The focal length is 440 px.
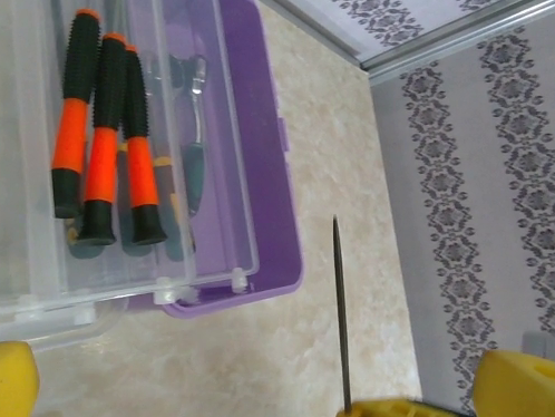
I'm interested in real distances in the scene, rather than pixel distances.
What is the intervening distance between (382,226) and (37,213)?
1.958 feet

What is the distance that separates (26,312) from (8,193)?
149mm

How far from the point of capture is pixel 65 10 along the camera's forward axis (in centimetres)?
18.4

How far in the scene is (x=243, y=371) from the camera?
388mm

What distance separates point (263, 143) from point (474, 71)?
0.513 m

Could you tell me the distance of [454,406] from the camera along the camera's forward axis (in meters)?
0.712

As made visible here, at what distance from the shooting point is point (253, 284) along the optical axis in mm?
349

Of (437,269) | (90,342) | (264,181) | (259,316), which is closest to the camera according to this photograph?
(90,342)

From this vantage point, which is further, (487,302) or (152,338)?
(487,302)

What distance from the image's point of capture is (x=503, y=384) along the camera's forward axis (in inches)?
3.41

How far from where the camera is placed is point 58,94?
0.173 metres

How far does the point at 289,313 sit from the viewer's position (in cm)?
46.0

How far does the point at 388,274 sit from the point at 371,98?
1.157ft

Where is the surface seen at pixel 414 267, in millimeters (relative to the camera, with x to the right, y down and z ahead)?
(234, 101, 768)

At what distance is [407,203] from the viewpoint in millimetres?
785

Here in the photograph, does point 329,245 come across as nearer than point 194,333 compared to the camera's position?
No

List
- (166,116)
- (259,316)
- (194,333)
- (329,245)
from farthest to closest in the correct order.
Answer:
1. (329,245)
2. (259,316)
3. (194,333)
4. (166,116)

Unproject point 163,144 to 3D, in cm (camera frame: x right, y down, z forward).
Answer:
(-5.4, -3.0, 20.4)

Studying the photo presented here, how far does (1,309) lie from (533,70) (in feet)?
2.520

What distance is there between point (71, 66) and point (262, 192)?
0.226m

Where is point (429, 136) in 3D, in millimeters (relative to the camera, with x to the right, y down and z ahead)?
(262, -124, 773)

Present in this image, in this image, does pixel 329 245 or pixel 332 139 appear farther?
pixel 332 139

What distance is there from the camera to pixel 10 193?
0.846 feet
